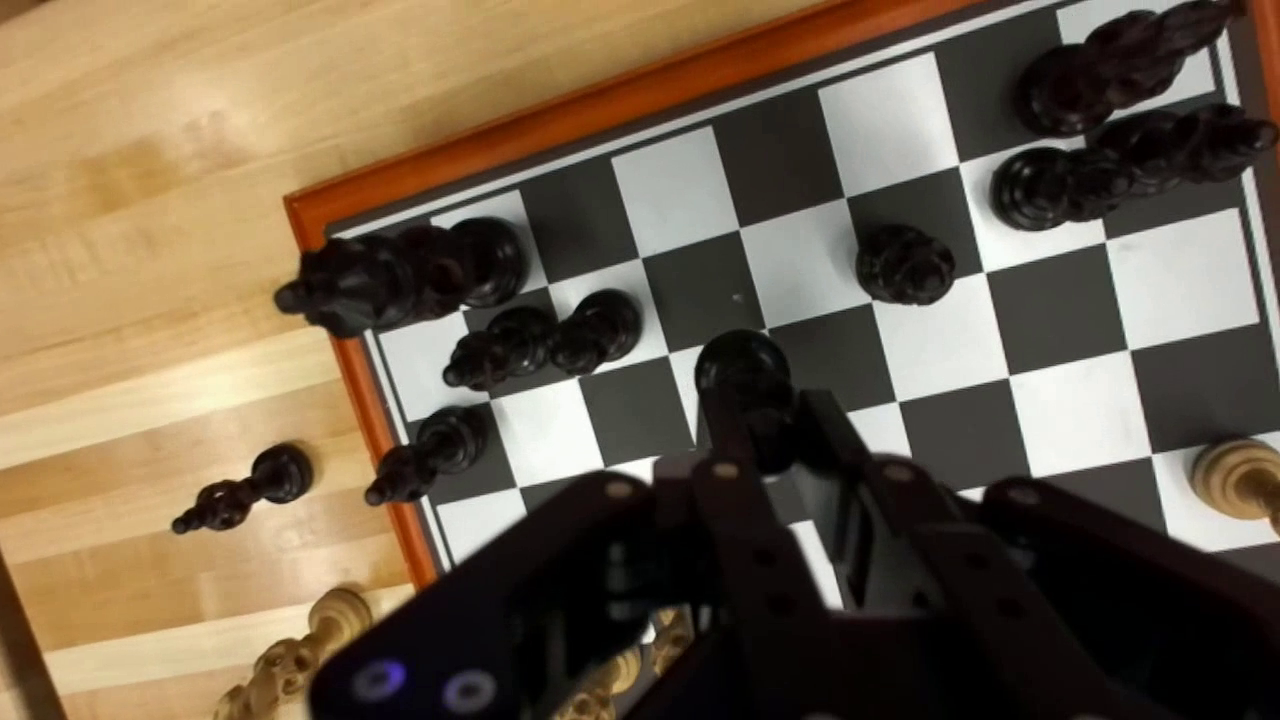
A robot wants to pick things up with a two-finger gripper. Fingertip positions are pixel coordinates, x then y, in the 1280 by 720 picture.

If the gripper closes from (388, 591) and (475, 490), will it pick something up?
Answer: No

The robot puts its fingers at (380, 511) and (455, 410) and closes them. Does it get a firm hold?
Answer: Yes

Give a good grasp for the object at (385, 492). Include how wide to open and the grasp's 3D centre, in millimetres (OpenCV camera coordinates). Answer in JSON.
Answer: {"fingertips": [[358, 410], [474, 525]], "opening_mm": 62, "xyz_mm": [-85, 41, 278]}

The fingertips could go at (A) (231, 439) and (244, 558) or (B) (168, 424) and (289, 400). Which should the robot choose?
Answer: A

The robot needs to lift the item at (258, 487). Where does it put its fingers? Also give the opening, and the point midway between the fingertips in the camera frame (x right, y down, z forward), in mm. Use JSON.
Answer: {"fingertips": [[206, 447], [268, 547]], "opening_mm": 51, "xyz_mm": [-175, 60, 319]}

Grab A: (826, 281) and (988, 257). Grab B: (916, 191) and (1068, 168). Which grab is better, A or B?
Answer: A

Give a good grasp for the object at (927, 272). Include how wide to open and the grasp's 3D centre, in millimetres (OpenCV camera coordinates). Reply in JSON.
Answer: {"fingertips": [[874, 327], [936, 203]], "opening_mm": 44, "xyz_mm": [87, -31, 244]}

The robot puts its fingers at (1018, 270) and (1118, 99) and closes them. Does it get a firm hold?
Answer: No

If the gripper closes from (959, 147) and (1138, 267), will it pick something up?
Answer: Yes

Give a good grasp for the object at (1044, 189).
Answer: [[989, 175], [1124, 226]]

